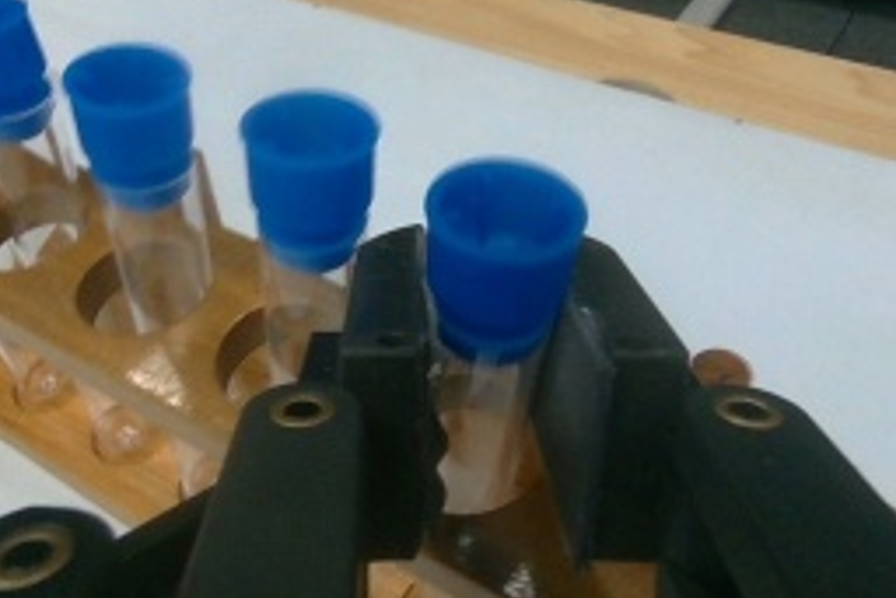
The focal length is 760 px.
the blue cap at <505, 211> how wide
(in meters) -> 0.014 meters
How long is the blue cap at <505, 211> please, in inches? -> 0.8 inches
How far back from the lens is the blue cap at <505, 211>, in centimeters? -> 7.4 centimeters
